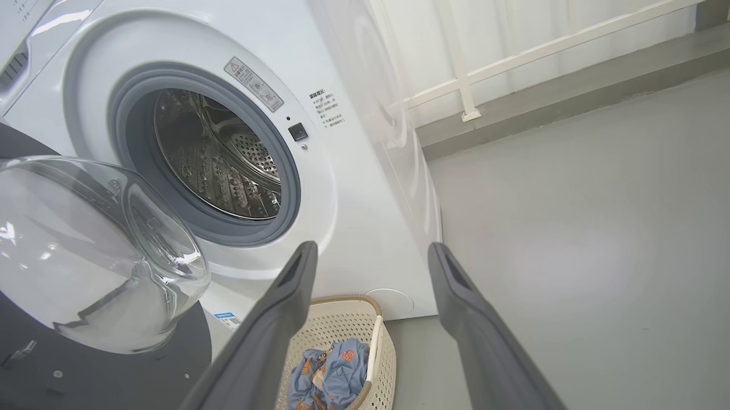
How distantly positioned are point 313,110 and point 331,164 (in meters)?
0.081

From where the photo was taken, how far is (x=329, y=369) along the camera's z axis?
0.473 meters

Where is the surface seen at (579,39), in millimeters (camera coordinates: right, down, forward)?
(784, -691, 973)

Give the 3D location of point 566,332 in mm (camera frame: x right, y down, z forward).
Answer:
(357, 183, 484)

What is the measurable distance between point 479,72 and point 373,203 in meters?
1.010

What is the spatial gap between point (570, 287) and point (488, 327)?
23.83 inches

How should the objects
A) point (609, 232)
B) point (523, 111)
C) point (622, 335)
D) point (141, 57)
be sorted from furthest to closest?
1. point (523, 111)
2. point (609, 232)
3. point (622, 335)
4. point (141, 57)

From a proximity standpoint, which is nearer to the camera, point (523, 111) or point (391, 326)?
point (391, 326)

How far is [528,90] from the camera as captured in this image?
1.155m

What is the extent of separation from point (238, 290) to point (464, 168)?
0.863m

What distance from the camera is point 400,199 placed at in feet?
1.455

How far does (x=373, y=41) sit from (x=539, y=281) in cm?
58.7

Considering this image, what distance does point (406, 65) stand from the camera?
1.174 meters

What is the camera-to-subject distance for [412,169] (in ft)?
1.963

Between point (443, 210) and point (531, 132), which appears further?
point (531, 132)

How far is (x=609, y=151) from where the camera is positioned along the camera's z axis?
2.544 ft

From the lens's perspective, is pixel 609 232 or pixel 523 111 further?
pixel 523 111

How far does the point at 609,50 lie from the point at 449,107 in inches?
25.09

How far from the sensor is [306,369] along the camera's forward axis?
0.541m

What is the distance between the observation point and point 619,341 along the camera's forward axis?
0.437m

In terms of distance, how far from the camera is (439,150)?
1179 mm

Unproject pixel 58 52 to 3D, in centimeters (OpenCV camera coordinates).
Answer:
(-43.6, -25.3, 37.0)

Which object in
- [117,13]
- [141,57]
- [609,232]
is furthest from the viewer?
[609,232]
